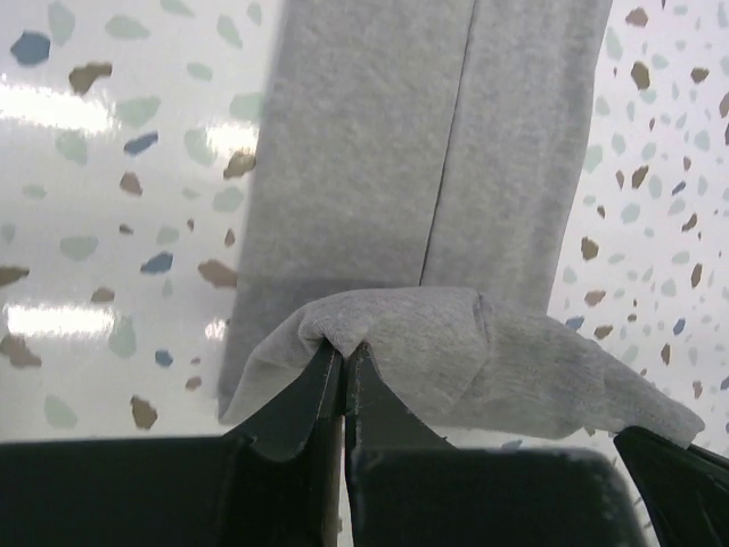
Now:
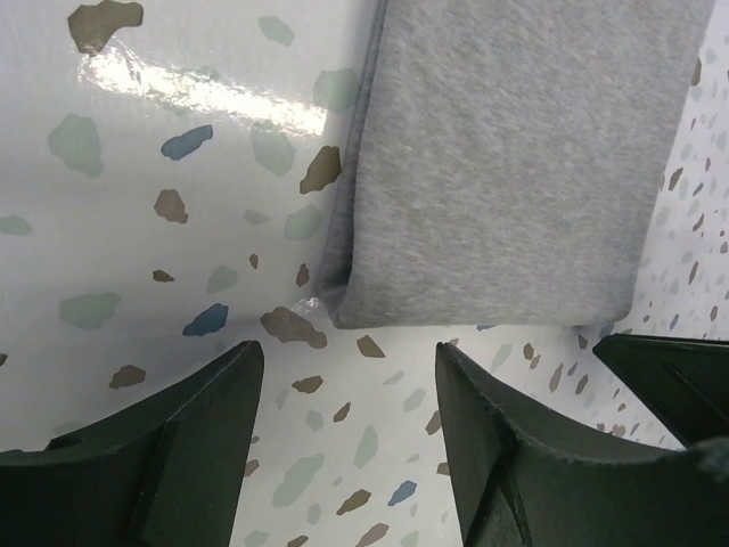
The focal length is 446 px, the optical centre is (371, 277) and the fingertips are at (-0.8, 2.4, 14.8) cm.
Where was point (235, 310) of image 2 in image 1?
[178, 258]
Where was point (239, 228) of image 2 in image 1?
[179, 200]
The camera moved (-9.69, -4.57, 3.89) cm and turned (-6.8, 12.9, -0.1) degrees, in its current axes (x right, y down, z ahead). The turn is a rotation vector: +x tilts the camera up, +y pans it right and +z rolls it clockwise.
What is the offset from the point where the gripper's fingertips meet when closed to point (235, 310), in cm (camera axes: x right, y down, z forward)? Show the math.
In image 1: (178, 258)
Lens distortion: small
Without the rotation = (178, 258) rotated by (6.8, -12.9, 0.1) degrees = (40, 197)
Disparity in x = 40 - 235 = -195 px
Pixels from centre = 40 - 371 = -331 px
Depth = (focal length * move right - pixels from centre * move ahead) / disparity = (446 * (-9.69) - (-331) * 3.89) / (-195) = (-4321.74 - (-1287.59)) / (-195) = -3034.15 / (-195) = 15.6 cm
Right of the camera = (x - centre x) * depth / focal length = (235 - 371) * 15.6 / 446 = -4.8 cm
Down from the camera = (y - centre y) * depth / focal length = (310 - 277) * 15.6 / 446 = 1.2 cm
From the fingertips = (right, down, depth) - fingertips = (-4.8, 1.2, 15.6) - (-0.8, 2.4, 14.8) = (-4.0, -1.2, 0.8) cm
Would closing now pinch that exact spot? maybe
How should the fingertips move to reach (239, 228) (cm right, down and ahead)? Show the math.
In image 1: (179, 200)
Lens distortion: small
Without the rotation = (179, 200) rotated by (6.8, -12.9, 0.1) degrees = (36, 128)
Disparity in x = 36 - 239 = -203 px
Pixels from centre = 36 - 371 = -335 px
Depth = (focal length * move right - pixels from centre * move ahead) / disparity = (446 * (-9.69) - (-335) * 3.89) / (-203) = (-4321.74 - (-1303.15)) / (-203) = -3018.59 / (-203) = 14.9 cm
Right of the camera = (x - centre x) * depth / focal length = (239 - 371) * 14.9 / 446 = -4.4 cm
Down from the camera = (y - centre y) * depth / focal length = (228 - 277) * 14.9 / 446 = -1.6 cm
From the fingertips = (right, down, depth) - fingertips = (-4.4, -1.6, 14.9) - (-0.8, 2.4, 14.8) = (-3.6, -4.0, 0.1) cm
Would closing now pinch that exact spot? no
